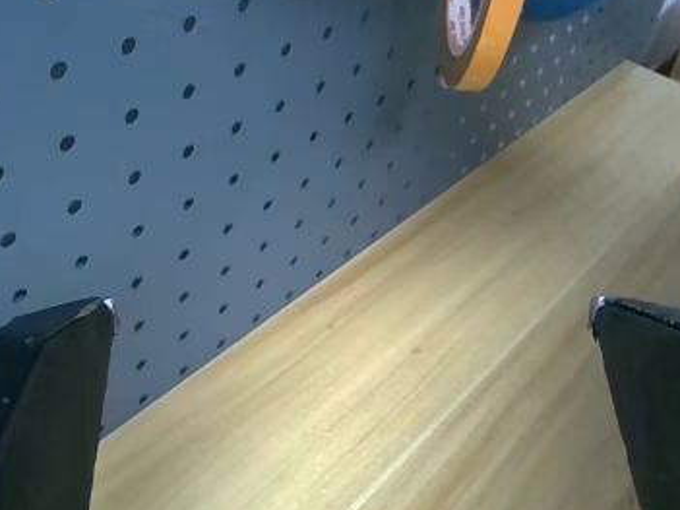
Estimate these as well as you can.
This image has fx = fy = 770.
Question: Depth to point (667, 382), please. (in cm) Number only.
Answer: 9.1

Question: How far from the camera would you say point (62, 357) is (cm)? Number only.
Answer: 8.4

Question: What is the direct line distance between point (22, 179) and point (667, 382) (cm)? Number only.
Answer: 18.7

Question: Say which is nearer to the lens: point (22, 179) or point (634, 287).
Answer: point (22, 179)

